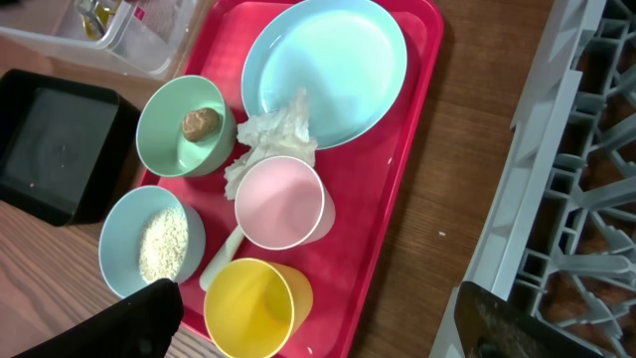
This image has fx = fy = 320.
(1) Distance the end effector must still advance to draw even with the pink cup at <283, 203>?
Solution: 15.7 centimeters
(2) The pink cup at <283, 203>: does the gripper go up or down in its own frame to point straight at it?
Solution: down
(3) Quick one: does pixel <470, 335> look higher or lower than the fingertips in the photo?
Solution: lower
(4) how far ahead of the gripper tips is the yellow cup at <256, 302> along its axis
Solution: 16.2 centimeters
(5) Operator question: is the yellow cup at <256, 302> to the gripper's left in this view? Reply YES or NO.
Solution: YES
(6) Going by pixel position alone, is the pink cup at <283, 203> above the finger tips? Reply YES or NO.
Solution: YES
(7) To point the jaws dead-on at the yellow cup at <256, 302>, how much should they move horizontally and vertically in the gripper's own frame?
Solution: 5.7 centimeters left and 16.8 centimeters down
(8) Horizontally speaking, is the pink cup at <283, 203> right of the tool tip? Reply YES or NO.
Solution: NO
